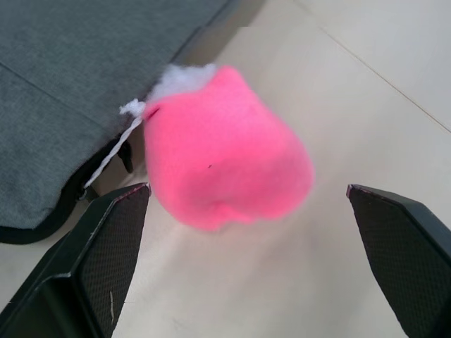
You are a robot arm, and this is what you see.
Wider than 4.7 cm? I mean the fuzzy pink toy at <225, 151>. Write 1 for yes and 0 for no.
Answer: 1
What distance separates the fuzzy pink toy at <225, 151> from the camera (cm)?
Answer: 12.0
